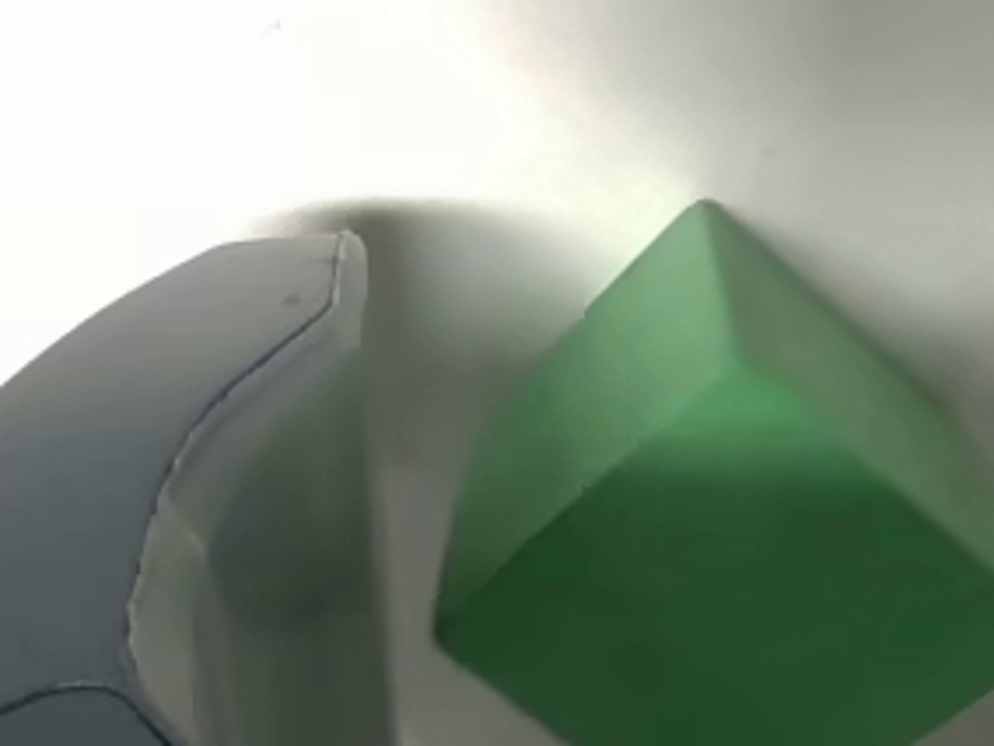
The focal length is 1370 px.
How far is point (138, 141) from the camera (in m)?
0.15
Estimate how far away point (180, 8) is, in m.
0.14
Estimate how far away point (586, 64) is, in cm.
14.0
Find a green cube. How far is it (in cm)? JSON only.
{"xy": [743, 530], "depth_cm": 11.1}
